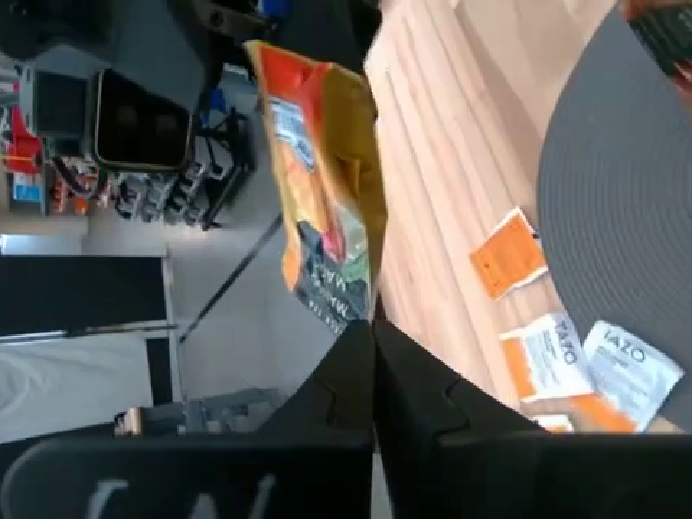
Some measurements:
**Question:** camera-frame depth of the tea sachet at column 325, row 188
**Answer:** The tea sachet at column 325, row 188 sits about 12 centimetres away.

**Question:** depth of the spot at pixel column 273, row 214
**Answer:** The spot at pixel column 273, row 214 sits about 293 centimetres away.

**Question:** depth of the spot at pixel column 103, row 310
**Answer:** The spot at pixel column 103, row 310 sits about 482 centimetres away.

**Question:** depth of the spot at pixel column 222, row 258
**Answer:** The spot at pixel column 222, row 258 sits about 372 centimetres away.

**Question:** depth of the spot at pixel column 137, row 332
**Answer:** The spot at pixel column 137, row 332 sits about 491 centimetres away.

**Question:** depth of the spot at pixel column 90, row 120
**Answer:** The spot at pixel column 90, row 120 sits about 19 centimetres away.

